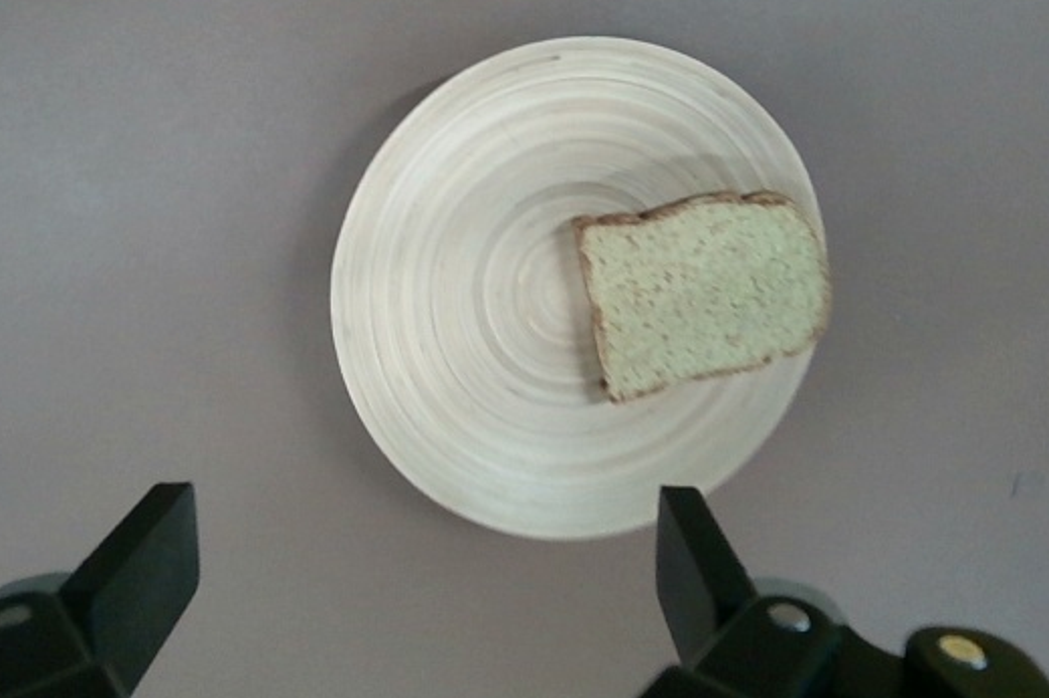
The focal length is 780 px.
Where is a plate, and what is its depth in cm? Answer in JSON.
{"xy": [452, 289], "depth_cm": 46.8}
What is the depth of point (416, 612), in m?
0.518
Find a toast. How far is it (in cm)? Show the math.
Location: (705, 293)
Edge pixels: (592, 311), (826, 266)
Span in pixels = sqrt((826 - 592)^2 + (311 - 266)^2) = 238 px
True span ≈ 14.3 cm
Depth = focal length * true span / span in pixels = 780 * 14.3 / 238 = 46.9 cm
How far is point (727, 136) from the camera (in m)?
0.471
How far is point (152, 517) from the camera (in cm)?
13.4
